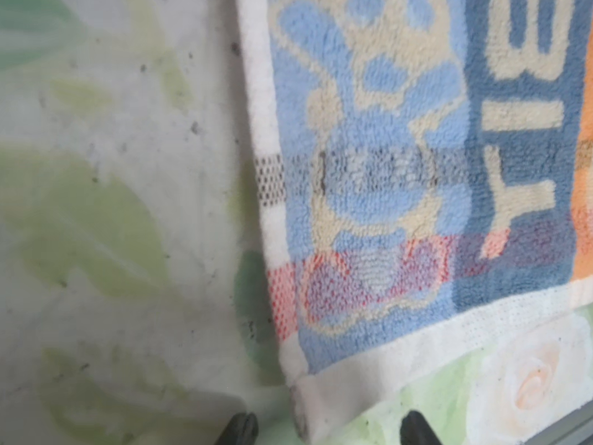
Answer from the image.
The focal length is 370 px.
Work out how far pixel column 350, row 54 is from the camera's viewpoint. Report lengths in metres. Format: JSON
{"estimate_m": 0.093}
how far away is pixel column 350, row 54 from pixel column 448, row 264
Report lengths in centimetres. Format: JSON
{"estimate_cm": 6.8}
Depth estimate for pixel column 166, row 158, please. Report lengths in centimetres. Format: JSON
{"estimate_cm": 8.2}
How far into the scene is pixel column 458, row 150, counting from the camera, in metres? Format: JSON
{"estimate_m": 0.112}
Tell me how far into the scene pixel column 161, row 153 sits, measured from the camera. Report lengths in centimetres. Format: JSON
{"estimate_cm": 8.1}
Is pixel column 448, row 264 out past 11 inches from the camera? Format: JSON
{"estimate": false}
